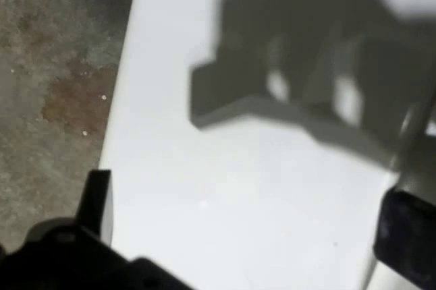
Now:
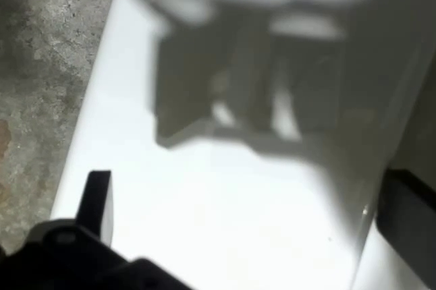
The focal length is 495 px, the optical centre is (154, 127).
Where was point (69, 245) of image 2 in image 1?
on the gripper
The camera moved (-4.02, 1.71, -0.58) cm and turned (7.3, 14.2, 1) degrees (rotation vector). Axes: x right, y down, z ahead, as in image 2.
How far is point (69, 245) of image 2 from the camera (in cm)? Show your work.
Same point in image 1: it moves with the camera, so can't triangulate
Estimated depth ~ 11.2 cm
